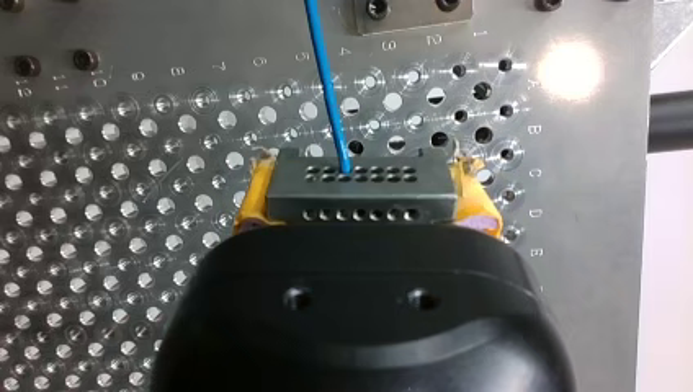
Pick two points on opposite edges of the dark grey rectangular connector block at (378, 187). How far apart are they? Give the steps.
True span ≈ 4.3 cm
Edges: (270, 187), (455, 187)
Span in pixels = 455 - 270 = 185 px
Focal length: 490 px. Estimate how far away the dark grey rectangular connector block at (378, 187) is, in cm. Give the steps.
Depth = focal length * true span / span in pixels = 490 * 4.3 / 185 = 11.4 cm
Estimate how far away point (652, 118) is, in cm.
24.9
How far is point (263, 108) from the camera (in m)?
0.235
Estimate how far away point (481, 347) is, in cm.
6.6
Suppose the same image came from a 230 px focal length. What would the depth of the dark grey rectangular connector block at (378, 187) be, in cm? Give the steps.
Depth = focal length * true span / span in pixels = 230 * 4.3 / 185 = 5.3 cm
